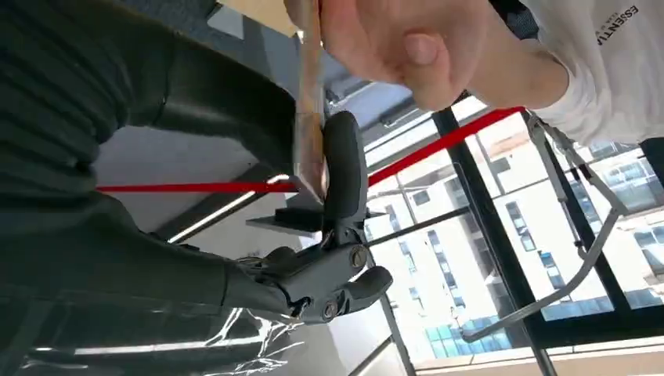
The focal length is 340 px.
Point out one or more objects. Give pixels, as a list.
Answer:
- card (309, 110)

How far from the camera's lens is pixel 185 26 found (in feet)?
4.677
